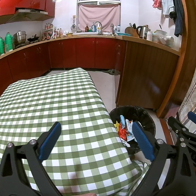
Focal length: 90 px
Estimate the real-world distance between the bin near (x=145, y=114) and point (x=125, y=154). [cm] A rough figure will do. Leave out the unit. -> 30
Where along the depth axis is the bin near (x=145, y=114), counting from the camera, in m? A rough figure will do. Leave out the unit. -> 0.40
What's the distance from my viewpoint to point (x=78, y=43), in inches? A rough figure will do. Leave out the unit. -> 62
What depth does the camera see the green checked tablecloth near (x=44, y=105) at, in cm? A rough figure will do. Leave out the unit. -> 26
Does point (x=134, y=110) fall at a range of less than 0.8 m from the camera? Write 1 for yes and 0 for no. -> 1
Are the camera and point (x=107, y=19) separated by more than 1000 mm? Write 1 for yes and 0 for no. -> 1
